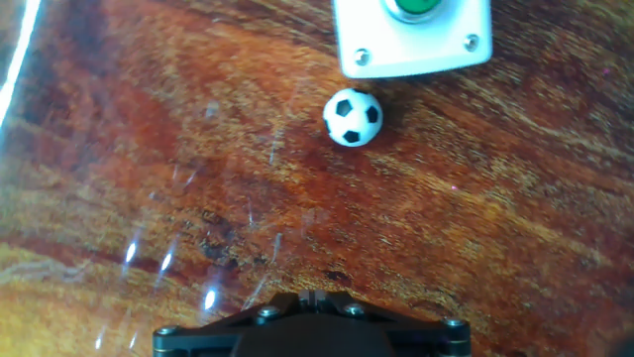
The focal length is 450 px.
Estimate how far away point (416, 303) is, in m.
0.32
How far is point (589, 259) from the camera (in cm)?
31.3
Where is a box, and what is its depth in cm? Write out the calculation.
Position in the image: (411, 40)
Edge pixels: (337, 39), (491, 39)
Size in the image = 491 - 337 = 154 px
True size ≈ 7.3 cm
Depth = focal length · true size / size in the image = 450 · 7.3 / 154 = 21.3 cm
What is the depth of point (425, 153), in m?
0.30
